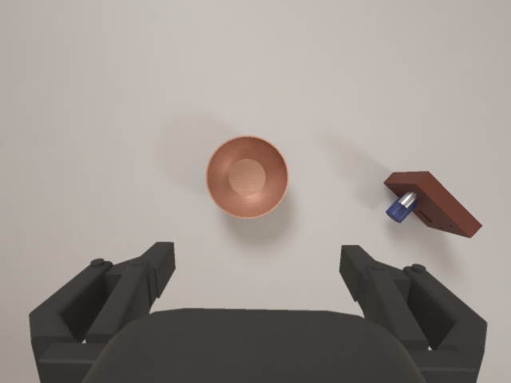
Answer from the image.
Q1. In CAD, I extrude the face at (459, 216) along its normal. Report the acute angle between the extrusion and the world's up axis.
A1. 0°

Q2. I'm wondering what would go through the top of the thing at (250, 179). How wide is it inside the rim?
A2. 9.6 centimetres

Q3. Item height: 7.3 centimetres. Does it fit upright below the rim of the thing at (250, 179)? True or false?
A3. false

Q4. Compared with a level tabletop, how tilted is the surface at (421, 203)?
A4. 90°

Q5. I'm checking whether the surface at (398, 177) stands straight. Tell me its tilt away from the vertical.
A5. 0°

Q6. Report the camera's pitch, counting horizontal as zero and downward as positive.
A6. 86°

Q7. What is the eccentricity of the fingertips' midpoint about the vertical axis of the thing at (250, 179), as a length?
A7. 3.7 centimetres

